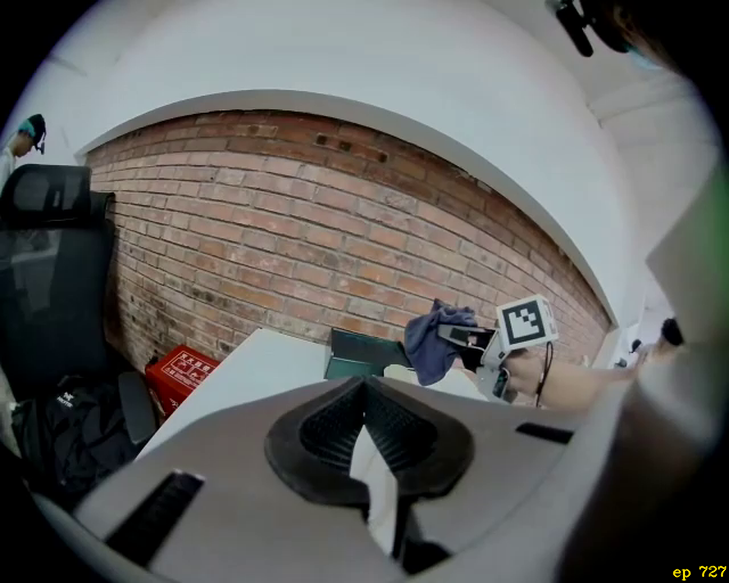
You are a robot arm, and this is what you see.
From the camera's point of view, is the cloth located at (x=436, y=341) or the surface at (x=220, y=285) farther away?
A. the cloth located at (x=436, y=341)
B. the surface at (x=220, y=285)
B
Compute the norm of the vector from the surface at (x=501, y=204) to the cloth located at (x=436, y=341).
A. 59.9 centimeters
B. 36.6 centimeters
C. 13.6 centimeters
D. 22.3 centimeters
A
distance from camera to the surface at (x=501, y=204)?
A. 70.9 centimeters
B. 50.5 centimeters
B
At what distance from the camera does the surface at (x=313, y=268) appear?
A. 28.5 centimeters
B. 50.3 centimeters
B
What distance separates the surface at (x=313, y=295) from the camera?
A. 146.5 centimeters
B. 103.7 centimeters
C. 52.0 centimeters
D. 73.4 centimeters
C
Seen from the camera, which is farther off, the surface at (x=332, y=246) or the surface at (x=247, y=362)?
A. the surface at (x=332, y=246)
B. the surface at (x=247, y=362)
A
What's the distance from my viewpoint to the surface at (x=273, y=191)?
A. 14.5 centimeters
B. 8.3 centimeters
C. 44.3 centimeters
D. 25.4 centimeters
C
